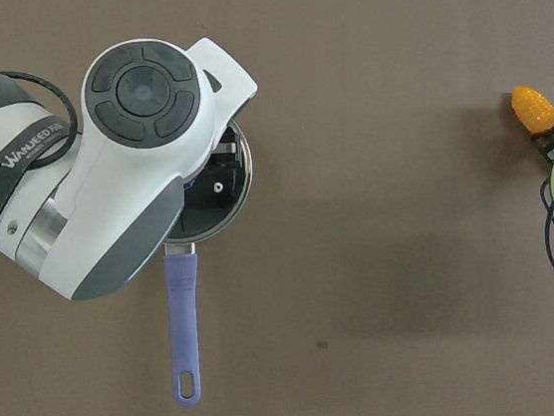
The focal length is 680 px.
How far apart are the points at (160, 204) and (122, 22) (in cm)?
50.5
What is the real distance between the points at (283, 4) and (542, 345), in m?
0.54
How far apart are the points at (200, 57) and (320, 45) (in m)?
0.37
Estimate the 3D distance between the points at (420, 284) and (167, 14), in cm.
47.7
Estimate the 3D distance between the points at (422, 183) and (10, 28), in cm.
57.5
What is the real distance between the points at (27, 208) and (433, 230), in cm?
59.8
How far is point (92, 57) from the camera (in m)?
0.89
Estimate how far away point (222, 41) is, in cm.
89.9
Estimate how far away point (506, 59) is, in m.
0.90
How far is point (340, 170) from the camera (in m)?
0.88
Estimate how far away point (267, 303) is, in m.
0.86
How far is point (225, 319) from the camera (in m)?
0.85
